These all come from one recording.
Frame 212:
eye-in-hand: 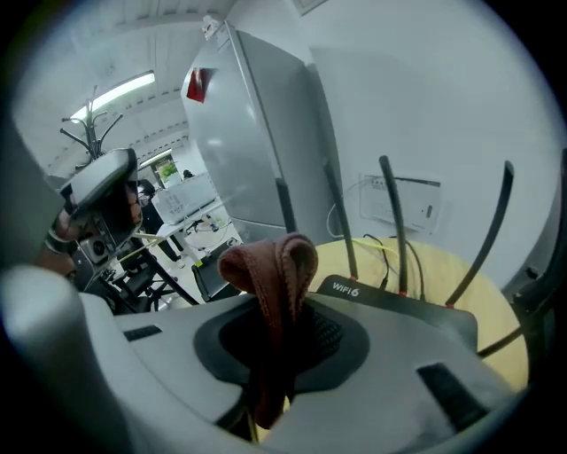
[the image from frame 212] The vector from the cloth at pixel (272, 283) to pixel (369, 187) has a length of 0.57 m.
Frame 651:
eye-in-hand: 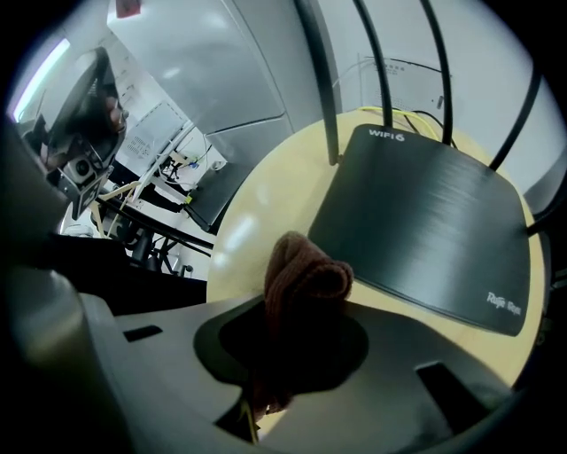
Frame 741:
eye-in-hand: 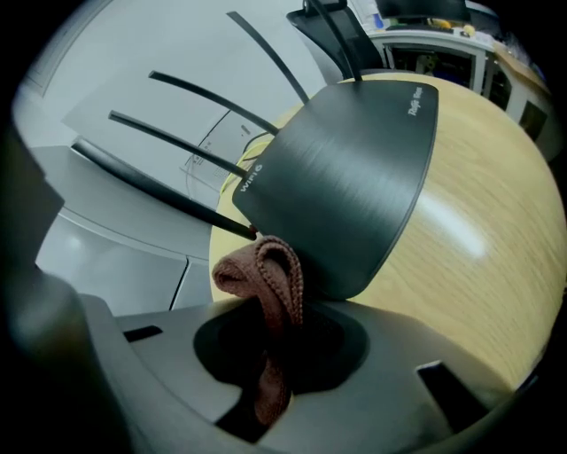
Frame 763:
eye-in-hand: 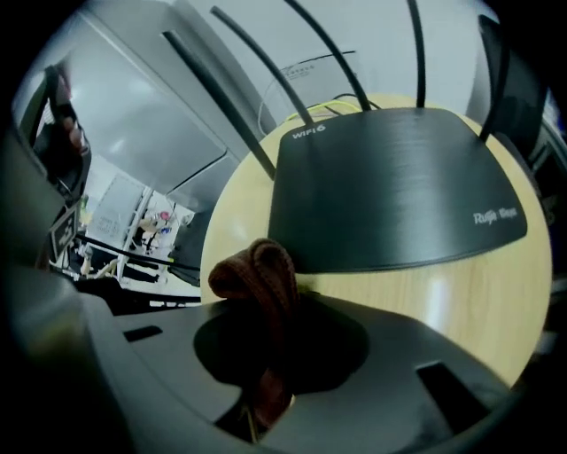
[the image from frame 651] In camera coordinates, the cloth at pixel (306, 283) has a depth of 0.08 m.
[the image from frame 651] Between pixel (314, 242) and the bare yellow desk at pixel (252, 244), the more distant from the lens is the bare yellow desk at pixel (252, 244).
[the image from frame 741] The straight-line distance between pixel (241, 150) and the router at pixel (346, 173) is 0.55 m.
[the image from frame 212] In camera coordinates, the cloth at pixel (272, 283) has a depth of 0.08 m.
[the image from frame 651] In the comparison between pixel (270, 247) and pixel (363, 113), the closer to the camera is pixel (270, 247).
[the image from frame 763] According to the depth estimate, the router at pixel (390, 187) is 0.08 m from the camera.
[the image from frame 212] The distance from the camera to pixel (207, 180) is 0.99 m.
